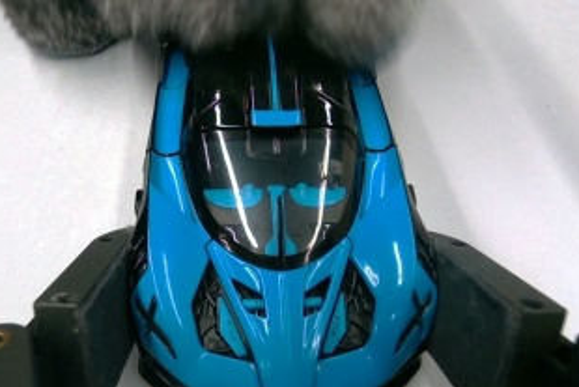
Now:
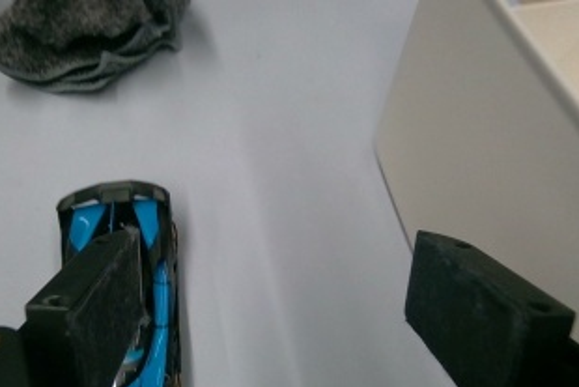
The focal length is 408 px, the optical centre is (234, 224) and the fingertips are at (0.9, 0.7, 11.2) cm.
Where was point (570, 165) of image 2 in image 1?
out of view
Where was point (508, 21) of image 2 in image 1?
out of view
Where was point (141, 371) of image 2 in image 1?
[349, 224]
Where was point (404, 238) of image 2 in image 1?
out of view
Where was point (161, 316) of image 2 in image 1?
[375, 137]
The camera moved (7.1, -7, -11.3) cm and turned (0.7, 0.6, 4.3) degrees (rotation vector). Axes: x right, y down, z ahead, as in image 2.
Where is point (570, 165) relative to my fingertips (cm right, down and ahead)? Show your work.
Same point in image 1: out of view, so can't triangulate
Depth: about 12.2 cm
Right of the camera: about 10.2 cm
Down from the camera: about -1.8 cm
From the fingertips = (right, down, depth) - fingertips = (10.2, -1.8, 12.2) - (0.9, 0.7, 11.2) = (9.3, -2.5, 1.0) cm
Between the fingers? no
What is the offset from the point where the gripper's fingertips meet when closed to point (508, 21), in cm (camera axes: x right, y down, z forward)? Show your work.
Same point in image 1: out of view, so can't triangulate
Depth: about 13.8 cm
Right of the camera = (x - centre x) * depth / focal length = (508 - 234) * 13.8 / 408 = 9.3 cm
Down from the camera = (y - centre y) * depth / focal length = (21 - 224) * 13.8 / 408 = -6.9 cm
From the fingertips = (right, down, depth) - fingertips = (9.3, -6.9, 13.8) - (0.9, 0.7, 11.2) = (8.4, -7.6, 2.6) cm
Between the fingers? no
